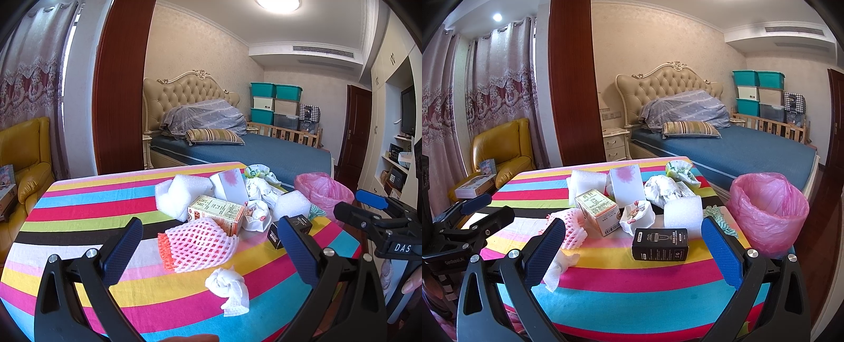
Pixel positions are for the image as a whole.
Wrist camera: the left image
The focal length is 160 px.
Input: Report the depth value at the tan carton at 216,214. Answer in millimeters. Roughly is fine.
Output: 280 mm
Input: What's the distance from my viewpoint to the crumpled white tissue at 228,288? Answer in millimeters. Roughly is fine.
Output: 163 mm
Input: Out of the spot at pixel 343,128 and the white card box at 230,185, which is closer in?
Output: the white card box at 230,185
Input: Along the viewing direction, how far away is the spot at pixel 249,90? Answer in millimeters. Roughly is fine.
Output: 3491 mm
